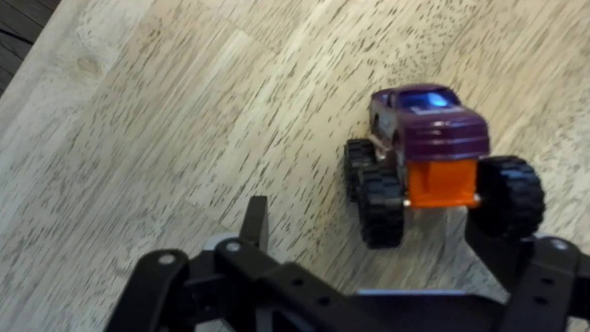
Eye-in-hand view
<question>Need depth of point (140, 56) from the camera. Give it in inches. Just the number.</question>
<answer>6.9</answer>
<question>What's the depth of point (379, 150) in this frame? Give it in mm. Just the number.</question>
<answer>146</answer>
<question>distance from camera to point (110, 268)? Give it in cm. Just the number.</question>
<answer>18.1</answer>
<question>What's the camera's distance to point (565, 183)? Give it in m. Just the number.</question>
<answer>0.166</answer>
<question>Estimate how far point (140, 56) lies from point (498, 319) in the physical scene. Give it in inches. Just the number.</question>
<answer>6.9</answer>
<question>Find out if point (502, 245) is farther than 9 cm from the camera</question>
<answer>Yes</answer>
